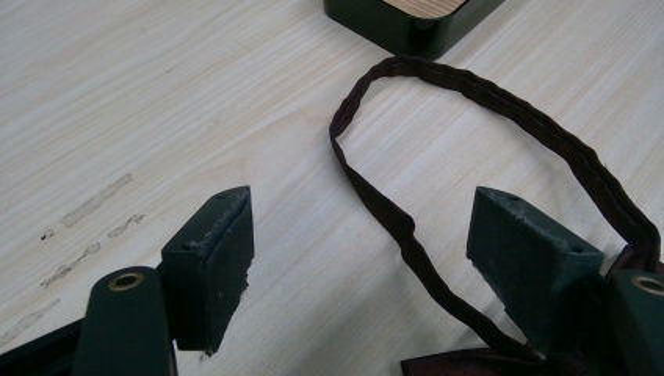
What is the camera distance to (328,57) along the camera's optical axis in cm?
21.5

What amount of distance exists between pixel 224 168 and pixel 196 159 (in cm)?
1.8

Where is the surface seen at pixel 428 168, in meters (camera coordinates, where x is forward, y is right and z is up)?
(0.172, 0.049, 0.010)

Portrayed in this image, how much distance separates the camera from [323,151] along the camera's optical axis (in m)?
0.18

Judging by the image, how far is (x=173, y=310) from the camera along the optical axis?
70 mm

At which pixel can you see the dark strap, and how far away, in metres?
(505, 107), 0.185 metres

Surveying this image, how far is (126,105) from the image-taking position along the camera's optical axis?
0.671ft

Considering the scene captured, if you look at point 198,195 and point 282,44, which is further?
point 282,44

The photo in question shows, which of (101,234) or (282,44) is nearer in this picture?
(101,234)

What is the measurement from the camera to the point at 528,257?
7.7cm

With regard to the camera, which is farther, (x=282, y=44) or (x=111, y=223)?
(x=282, y=44)

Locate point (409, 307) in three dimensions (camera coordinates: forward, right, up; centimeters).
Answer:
(14.0, 3.2, -4.9)

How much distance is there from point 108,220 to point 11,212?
54mm

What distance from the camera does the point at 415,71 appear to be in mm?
201

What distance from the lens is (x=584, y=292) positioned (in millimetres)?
68

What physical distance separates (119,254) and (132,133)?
73 millimetres

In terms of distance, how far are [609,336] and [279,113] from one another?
0.559ft

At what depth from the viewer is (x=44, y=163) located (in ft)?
0.61
